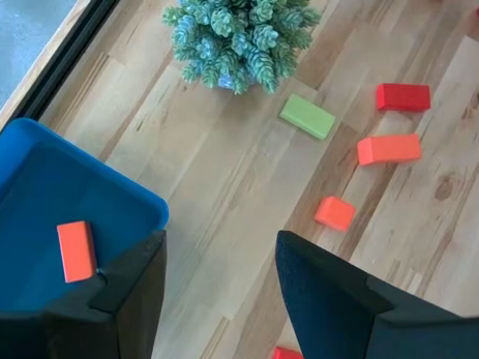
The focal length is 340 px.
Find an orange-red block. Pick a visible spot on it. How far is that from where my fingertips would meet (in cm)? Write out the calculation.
Where the fingertips would meet: at (227, 247), depth ≈ 11.0 cm
Orange-red block: at (76, 249), depth ≈ 35.4 cm
Ahead = object depth − fingertip depth = 35.4 − 11.0 = 24.4 cm
Right of the fingertips ≈ -13.8 cm
Down from the fingertips ≈ 4.5 cm
Total distance = √(ahead² + right² + down²) = √(24.4² + (-13.8)² + 4.5²) = 28.4 cm
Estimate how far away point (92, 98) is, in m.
0.41
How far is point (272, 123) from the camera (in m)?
0.42
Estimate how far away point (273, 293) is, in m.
0.39
